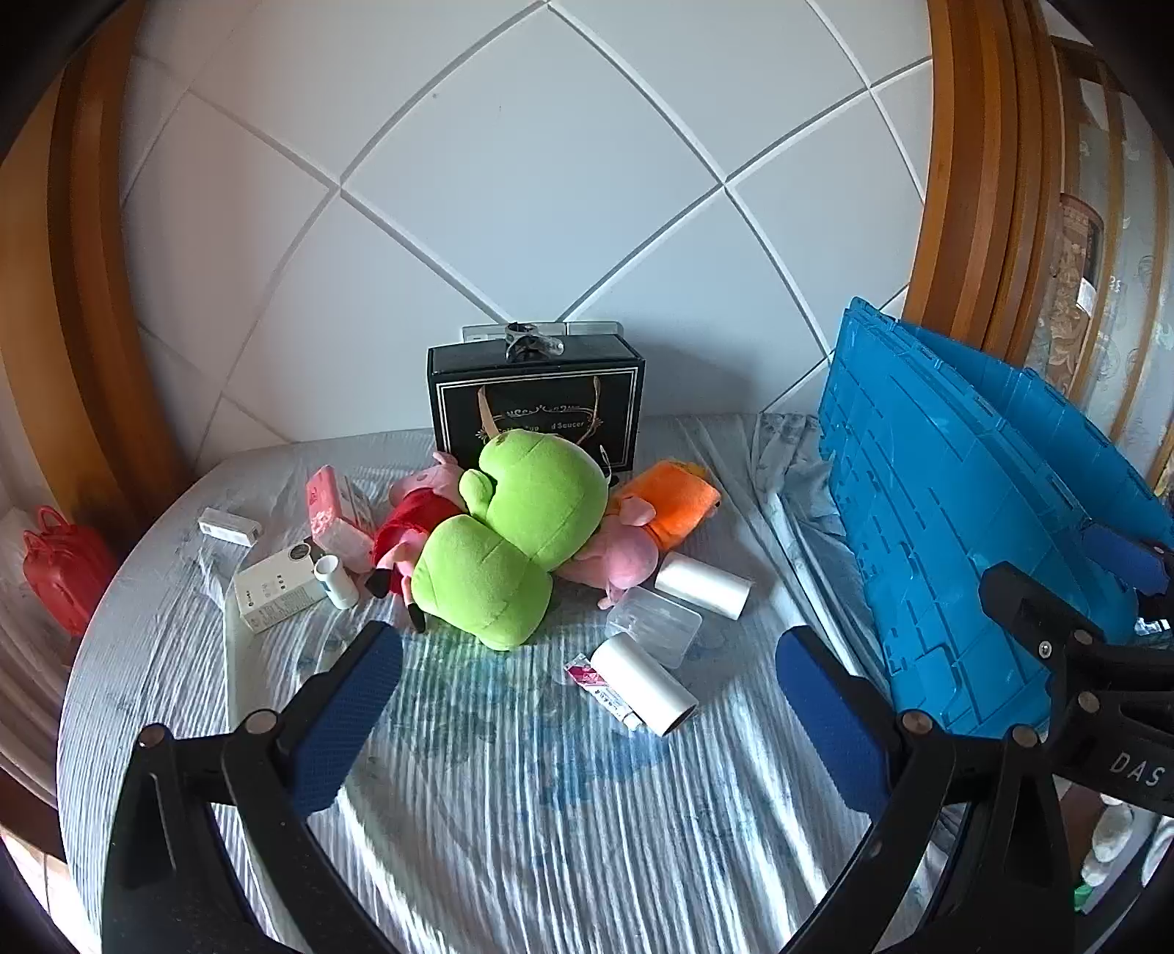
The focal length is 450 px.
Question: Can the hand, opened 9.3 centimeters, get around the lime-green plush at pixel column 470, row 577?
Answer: No.

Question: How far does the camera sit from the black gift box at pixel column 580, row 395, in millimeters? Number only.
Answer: 566

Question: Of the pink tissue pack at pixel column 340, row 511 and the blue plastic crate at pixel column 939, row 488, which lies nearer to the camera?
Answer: blue plastic crate

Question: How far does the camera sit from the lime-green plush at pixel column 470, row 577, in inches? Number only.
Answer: 14.1

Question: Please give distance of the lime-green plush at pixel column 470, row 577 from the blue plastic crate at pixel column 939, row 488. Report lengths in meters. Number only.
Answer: 0.401

